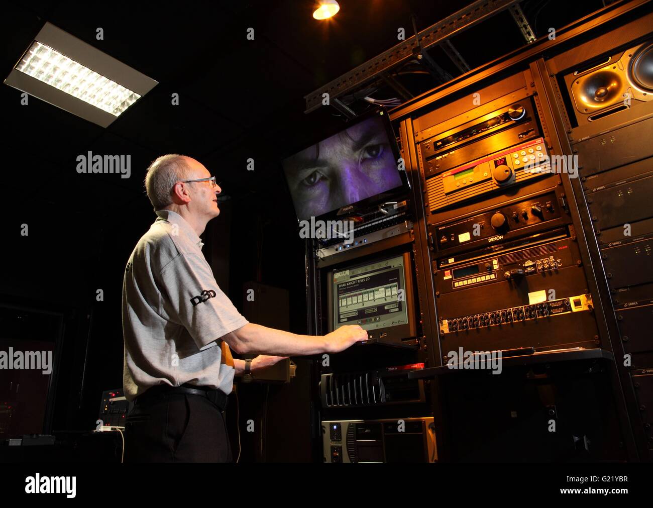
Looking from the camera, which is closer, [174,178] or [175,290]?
[175,290]

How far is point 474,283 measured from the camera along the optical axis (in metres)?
2.12

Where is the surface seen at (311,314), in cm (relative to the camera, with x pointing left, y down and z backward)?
(9, 37, -272)

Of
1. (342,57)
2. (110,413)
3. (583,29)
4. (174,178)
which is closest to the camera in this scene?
(174,178)

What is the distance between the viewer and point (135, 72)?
10.3ft

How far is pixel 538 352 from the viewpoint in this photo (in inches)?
63.7

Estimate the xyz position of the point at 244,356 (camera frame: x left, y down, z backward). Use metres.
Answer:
(0.68, 0.84, -3.71)

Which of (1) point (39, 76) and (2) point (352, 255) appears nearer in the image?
(2) point (352, 255)

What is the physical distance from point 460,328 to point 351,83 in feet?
5.65

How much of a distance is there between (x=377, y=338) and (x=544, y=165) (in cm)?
108

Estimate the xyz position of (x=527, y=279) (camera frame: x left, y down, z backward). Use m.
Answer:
(-0.88, 0.11, -1.96)

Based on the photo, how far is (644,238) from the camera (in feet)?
5.61

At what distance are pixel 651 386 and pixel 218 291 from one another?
60.1 inches

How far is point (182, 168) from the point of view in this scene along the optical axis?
1723 mm

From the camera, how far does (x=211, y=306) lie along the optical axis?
1312 mm

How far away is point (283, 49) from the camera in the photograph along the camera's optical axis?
301 centimetres

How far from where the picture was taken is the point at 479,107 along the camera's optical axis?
7.68ft

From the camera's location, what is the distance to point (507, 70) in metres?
2.27

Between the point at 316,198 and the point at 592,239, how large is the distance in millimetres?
1584

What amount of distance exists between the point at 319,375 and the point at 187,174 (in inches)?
54.9

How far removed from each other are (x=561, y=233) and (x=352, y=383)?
1248mm

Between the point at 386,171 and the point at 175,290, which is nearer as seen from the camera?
the point at 175,290

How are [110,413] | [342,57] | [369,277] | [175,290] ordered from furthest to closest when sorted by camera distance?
1. [110,413]
2. [342,57]
3. [369,277]
4. [175,290]
